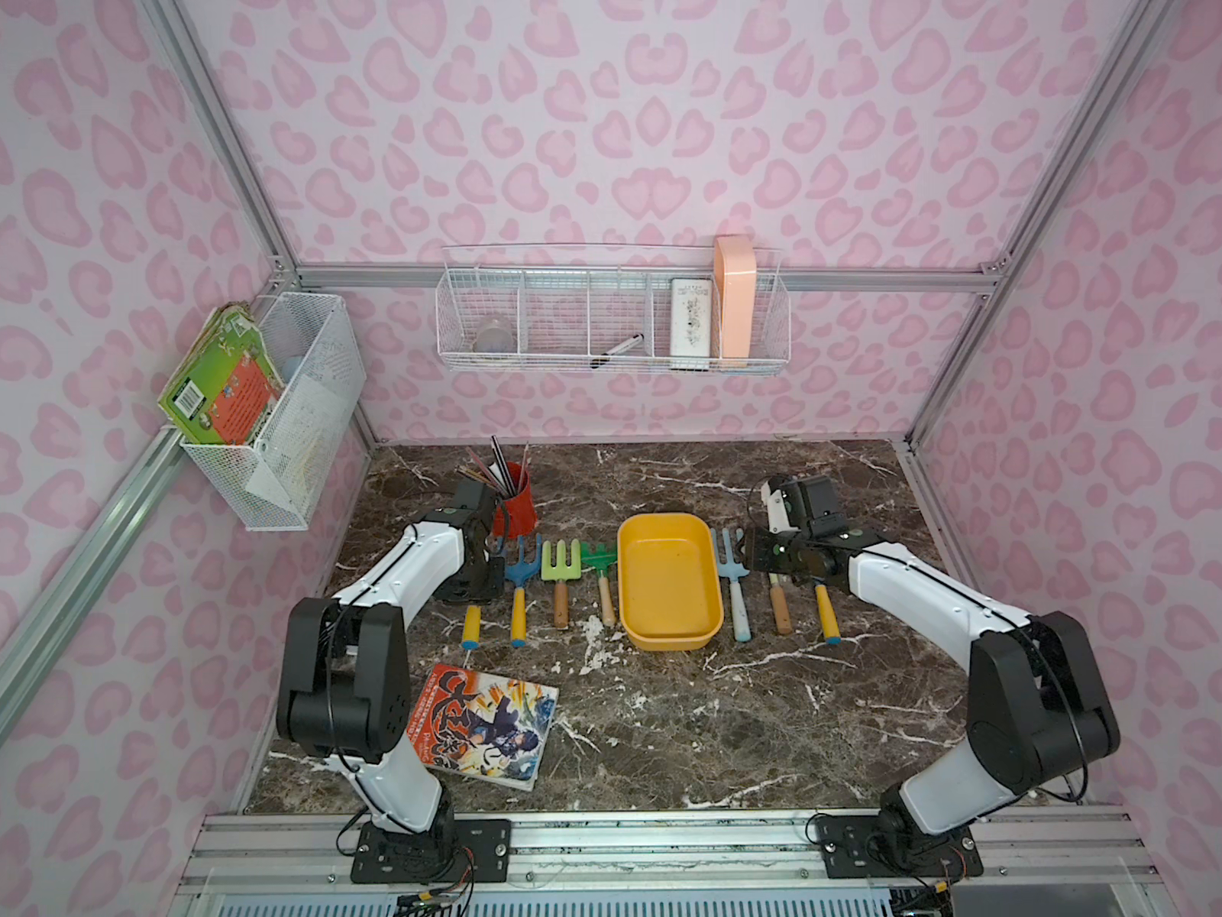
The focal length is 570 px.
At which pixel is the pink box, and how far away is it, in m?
(735, 257), 0.835 m
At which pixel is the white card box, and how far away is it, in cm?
(690, 300), 93.5 cm
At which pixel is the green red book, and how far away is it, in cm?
(224, 387), 73.4 cm
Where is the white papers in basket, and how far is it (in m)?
(289, 471), 0.837 m
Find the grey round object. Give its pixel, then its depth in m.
(493, 338), 0.990 m
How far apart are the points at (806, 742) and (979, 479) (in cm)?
61.5
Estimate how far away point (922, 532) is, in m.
1.080
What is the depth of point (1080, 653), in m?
0.467
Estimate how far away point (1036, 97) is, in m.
0.793
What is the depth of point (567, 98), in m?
0.798
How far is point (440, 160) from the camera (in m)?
0.851
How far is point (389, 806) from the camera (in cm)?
58.3
